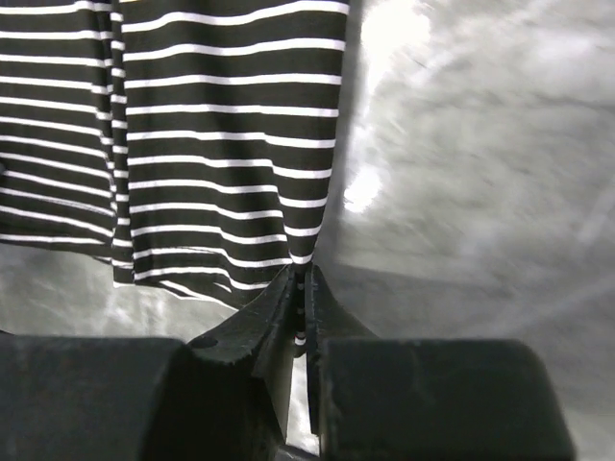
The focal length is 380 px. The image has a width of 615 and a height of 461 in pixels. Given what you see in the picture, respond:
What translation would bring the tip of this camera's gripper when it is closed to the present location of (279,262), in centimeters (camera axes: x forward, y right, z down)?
(0.2, -0.9, -0.5)

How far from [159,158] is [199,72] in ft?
0.139

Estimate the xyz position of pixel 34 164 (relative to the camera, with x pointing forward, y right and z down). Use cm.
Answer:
(19.1, -14.4, -3.3)

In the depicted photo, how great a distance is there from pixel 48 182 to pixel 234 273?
11.9 cm

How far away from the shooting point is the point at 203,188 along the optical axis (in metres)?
0.155

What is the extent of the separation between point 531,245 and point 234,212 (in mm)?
102

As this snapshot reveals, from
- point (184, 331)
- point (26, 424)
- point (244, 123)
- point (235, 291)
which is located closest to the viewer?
point (26, 424)

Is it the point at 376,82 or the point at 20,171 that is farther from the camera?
the point at 20,171

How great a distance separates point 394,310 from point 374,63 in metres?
0.087

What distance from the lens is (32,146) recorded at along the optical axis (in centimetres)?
18.7

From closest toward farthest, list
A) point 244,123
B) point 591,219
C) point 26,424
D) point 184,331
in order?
point 26,424, point 591,219, point 244,123, point 184,331

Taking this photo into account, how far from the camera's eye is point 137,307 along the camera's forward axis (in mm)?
206

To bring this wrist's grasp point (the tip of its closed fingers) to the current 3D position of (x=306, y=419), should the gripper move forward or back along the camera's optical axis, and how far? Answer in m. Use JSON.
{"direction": "forward", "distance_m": 0.029}

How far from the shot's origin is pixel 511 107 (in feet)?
0.349

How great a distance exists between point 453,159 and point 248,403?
0.300 ft

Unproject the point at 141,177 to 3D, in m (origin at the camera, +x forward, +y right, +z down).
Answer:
(0.162, -0.075, -0.022)

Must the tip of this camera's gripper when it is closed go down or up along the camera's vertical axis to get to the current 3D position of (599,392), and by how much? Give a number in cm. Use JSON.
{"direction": "down", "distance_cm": 3.4}

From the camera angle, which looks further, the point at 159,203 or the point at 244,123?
the point at 159,203

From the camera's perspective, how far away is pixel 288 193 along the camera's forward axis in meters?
0.132

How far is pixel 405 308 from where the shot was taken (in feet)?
0.458

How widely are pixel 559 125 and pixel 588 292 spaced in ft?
0.167

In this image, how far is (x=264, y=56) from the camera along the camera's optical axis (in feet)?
0.408

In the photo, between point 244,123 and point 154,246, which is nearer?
point 244,123

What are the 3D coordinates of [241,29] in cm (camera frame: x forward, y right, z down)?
(12.7, -2.5, -6.8)

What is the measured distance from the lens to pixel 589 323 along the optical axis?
115 mm

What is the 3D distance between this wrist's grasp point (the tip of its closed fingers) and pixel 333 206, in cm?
3.1

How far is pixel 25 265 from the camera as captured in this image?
242mm
